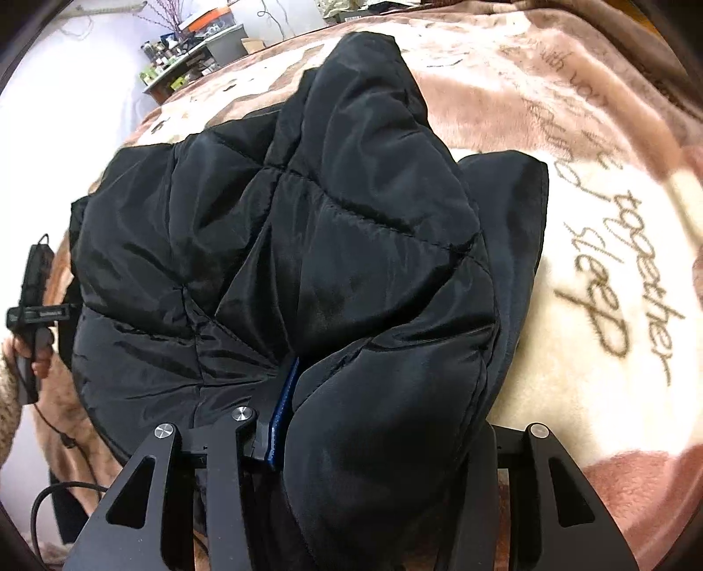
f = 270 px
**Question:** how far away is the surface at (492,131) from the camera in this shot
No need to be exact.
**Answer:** 18 cm

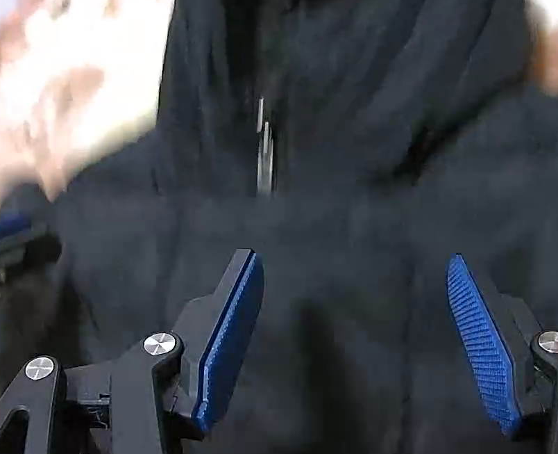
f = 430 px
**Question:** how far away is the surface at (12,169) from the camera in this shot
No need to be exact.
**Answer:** 45 cm

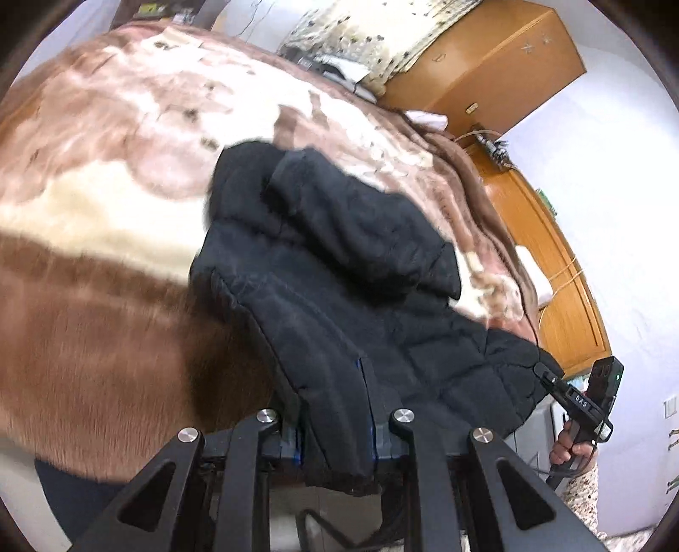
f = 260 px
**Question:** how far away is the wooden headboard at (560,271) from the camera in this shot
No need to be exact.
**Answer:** 86 cm

